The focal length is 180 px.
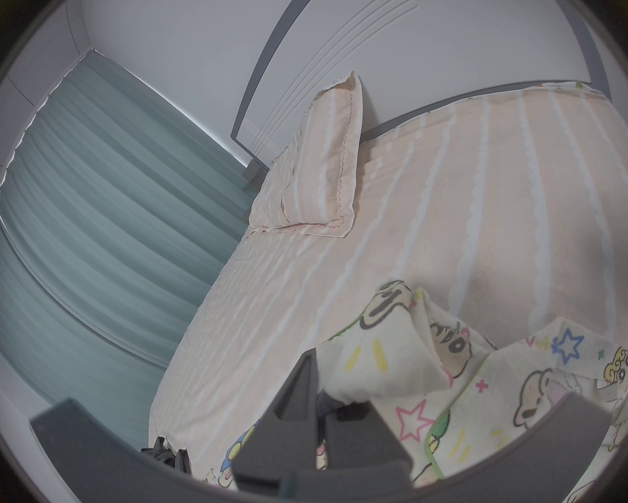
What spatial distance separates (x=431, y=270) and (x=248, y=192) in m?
1.477

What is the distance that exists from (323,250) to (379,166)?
23.9cm

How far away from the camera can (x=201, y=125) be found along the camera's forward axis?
1.040 m

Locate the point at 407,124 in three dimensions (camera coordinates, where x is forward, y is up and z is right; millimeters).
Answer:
(376, 330, 240)

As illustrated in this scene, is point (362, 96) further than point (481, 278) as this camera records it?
Yes

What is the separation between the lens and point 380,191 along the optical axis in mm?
332

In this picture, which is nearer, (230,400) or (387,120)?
(230,400)

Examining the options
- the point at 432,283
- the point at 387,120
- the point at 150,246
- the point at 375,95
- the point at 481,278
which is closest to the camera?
the point at 481,278

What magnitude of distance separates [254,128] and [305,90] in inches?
17.27

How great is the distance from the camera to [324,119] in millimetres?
399

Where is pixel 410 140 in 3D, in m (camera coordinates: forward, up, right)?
(0.342, 0.253, 0.219)

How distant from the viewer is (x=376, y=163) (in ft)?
1.297

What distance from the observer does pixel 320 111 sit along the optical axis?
0.411 metres

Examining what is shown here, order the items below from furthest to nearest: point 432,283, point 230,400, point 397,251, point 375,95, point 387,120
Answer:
point 387,120
point 375,95
point 230,400
point 397,251
point 432,283

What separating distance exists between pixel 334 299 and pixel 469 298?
170mm

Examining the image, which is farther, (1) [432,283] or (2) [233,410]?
(2) [233,410]

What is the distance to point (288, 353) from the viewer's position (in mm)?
252

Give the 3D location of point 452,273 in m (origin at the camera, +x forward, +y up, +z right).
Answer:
(0.155, -0.022, 0.142)

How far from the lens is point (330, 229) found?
37.6cm

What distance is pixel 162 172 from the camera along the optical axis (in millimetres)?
1000

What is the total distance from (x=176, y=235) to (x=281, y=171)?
98.7cm

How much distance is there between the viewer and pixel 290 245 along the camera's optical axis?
461 mm

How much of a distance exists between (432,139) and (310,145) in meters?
0.279
